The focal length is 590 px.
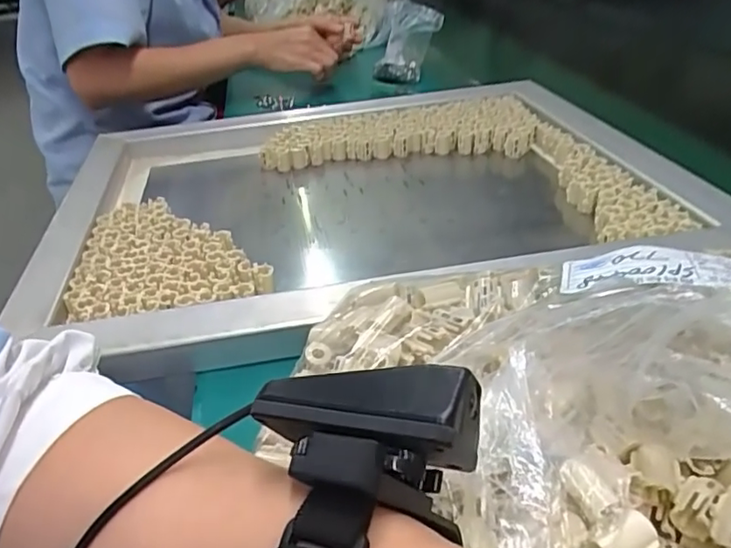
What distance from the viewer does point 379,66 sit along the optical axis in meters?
0.827

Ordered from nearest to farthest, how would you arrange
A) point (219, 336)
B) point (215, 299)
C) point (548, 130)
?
point (219, 336)
point (215, 299)
point (548, 130)

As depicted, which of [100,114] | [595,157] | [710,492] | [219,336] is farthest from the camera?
[100,114]

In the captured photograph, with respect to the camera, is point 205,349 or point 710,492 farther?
point 205,349

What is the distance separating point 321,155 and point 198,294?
27.0 centimetres

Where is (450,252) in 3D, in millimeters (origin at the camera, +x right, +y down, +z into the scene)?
(63, -16, 452)

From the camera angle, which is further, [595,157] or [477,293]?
[595,157]

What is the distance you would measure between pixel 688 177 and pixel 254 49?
0.538 m

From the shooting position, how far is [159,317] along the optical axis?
1.175 feet

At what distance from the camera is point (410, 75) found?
2.698 ft

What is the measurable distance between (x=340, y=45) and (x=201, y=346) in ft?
2.235

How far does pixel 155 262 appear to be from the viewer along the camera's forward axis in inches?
16.63

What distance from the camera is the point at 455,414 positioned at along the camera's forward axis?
17.2 centimetres

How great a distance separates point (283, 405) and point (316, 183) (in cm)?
40.8

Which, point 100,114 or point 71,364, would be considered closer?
point 71,364

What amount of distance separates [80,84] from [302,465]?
0.759m

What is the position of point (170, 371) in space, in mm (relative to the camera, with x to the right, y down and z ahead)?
(-117, 59, 346)

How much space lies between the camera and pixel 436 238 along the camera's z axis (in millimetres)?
464

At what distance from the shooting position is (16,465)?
8.65 inches

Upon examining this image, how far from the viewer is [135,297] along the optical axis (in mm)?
385

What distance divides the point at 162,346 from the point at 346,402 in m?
0.189

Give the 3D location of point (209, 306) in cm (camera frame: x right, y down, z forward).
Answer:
(-9.8, 2.0, 36.4)

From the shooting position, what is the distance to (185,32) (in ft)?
2.736
